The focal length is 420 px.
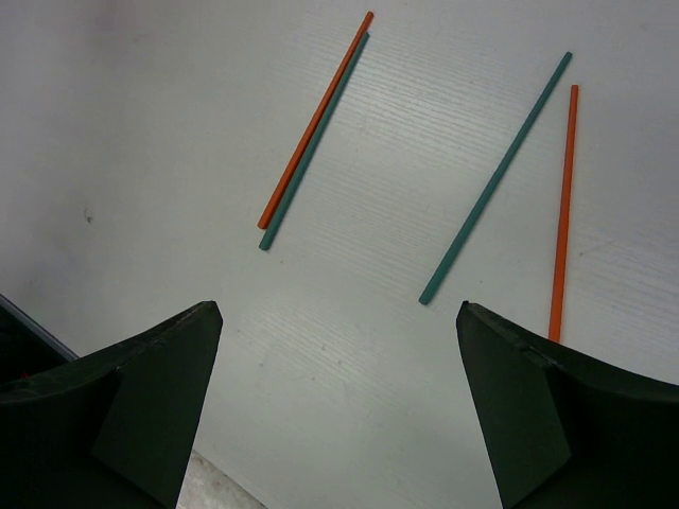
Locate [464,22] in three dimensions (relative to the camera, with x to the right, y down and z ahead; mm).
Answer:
(89, -160, 288)

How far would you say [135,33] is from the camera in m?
0.408

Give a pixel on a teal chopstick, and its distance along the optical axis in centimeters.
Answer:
(495, 177), 27.7 centimeters

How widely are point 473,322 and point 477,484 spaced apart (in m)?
0.212

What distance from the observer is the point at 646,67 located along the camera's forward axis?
0.811 feet

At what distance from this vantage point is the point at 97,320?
1.393 feet

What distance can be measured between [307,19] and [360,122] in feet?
0.329

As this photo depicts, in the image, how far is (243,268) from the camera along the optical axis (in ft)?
1.169

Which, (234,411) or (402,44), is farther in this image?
(234,411)

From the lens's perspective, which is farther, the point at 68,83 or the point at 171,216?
the point at 68,83

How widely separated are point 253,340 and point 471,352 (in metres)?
0.251

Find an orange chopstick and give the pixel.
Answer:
(564, 190)

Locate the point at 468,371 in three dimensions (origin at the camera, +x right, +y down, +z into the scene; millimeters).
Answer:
(43, 38, 135)

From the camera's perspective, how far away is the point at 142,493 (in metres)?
0.093

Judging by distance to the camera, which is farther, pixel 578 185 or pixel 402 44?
pixel 402 44

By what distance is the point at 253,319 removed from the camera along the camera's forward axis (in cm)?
35.2

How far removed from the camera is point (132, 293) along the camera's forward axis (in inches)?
15.99

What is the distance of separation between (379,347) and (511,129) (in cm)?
17.7

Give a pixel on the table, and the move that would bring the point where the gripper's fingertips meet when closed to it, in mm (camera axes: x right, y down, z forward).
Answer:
[158, 160], offset (-168, -108, 245)

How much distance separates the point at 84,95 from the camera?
0.436 metres
